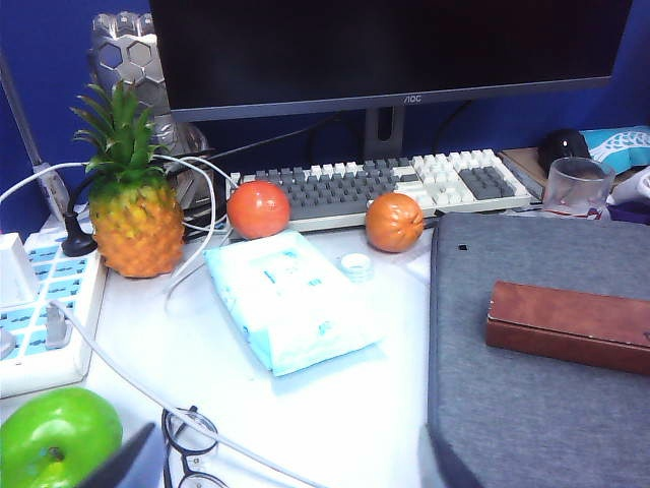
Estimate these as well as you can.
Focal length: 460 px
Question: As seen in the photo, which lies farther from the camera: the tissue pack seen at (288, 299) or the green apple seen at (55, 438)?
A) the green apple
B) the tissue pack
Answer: B

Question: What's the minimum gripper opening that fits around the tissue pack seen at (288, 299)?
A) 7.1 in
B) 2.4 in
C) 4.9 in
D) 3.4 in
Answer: C

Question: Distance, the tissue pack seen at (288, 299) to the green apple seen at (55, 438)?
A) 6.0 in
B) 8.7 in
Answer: B

